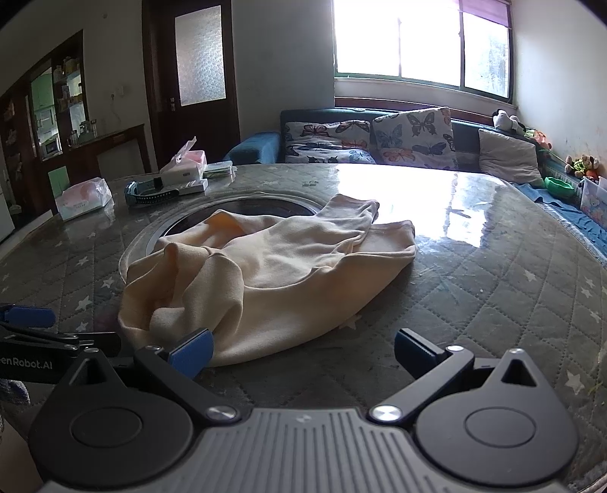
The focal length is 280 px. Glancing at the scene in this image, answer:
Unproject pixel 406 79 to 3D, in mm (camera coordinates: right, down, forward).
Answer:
(1037, -1843, 2260)

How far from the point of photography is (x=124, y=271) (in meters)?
0.305

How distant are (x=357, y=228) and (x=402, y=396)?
294 millimetres

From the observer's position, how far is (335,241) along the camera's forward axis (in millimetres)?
320

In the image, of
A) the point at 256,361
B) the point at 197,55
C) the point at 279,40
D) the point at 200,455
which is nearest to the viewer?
the point at 200,455

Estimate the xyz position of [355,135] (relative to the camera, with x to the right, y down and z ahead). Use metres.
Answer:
(0.365, -0.898, 1.820)

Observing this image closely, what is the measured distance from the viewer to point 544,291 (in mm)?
240

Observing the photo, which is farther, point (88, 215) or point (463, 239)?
point (88, 215)

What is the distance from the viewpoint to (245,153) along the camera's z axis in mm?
1410

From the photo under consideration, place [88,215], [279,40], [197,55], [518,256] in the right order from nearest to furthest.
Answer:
1. [518,256]
2. [88,215]
3. [279,40]
4. [197,55]

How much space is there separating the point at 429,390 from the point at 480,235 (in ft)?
1.201

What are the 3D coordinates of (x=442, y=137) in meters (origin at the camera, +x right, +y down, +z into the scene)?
(1.011, -0.913, 1.724)

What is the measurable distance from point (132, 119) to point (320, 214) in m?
2.609

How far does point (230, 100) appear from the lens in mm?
2037

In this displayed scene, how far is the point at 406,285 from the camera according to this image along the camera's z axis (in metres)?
0.267

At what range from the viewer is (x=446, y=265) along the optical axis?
29.1 centimetres

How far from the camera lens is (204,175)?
59.2 cm

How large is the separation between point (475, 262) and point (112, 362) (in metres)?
0.348

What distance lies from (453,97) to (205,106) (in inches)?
94.43

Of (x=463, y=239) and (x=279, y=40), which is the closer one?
(x=463, y=239)

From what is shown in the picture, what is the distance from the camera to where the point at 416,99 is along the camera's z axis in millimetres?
2244

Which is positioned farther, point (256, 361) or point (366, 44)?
point (366, 44)

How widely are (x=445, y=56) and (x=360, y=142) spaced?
5.556 feet
